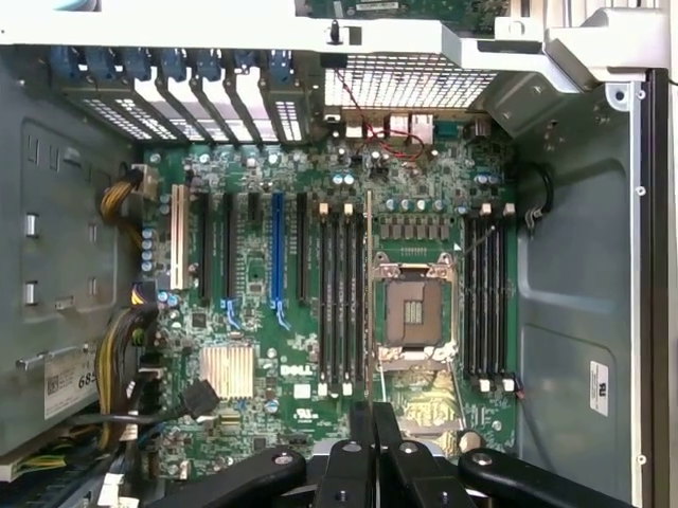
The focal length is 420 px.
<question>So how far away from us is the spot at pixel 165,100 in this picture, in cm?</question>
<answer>Close to 26.5 cm.</answer>
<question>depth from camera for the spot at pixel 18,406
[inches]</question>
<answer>It's 8.9 in away.</answer>
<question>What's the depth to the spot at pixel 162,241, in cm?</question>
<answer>The camera is 35.3 cm from the spot at pixel 162,241.</answer>
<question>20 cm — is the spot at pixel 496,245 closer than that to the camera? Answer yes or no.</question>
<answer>no</answer>
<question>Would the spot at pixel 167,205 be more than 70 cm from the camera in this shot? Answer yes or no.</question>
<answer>no</answer>
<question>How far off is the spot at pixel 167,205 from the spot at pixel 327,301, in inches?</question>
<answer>I'd say 6.2 in.</answer>
